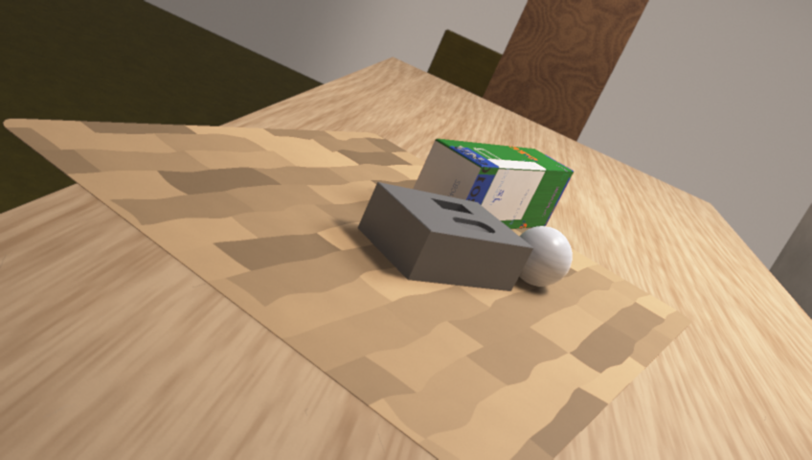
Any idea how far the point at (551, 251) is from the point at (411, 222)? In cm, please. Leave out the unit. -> 10.8
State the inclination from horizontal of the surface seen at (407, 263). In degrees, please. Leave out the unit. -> 90
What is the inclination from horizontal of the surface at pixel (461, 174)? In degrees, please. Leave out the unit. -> 90
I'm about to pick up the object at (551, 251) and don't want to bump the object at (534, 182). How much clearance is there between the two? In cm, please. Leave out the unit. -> 4.3
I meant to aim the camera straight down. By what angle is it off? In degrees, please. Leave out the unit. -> 72
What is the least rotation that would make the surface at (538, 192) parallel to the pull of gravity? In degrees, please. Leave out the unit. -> 0
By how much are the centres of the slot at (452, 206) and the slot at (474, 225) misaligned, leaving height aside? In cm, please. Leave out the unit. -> 2.5
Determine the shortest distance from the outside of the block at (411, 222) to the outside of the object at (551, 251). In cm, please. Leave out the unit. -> 1.2
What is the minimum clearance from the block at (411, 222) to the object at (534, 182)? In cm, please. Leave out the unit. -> 1.2
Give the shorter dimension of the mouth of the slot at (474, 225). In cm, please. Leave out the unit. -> 1.5
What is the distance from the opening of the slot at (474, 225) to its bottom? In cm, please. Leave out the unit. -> 0.3
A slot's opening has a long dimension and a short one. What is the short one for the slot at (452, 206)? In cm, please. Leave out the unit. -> 1.4
